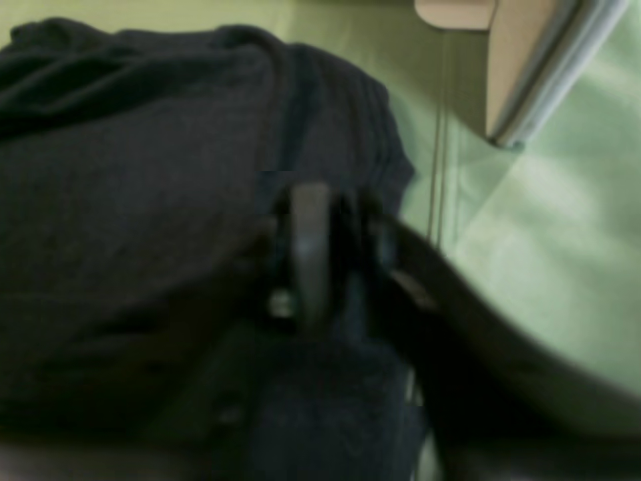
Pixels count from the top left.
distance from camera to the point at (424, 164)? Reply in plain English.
The point at (424, 164) sits about 10.2 inches away.

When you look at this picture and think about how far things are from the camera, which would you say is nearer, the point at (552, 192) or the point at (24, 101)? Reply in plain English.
The point at (552, 192) is closest.

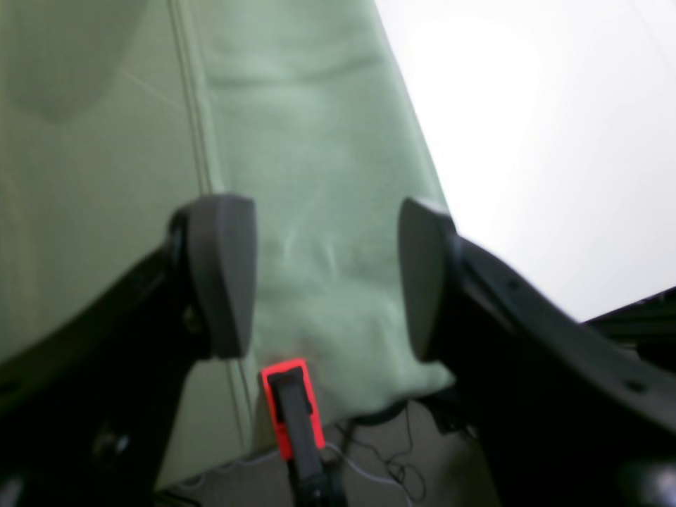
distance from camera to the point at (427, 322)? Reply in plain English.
The point at (427, 322) sits about 3.6 inches away.

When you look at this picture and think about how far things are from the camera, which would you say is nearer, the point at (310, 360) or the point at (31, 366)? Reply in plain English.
The point at (31, 366) is closest.

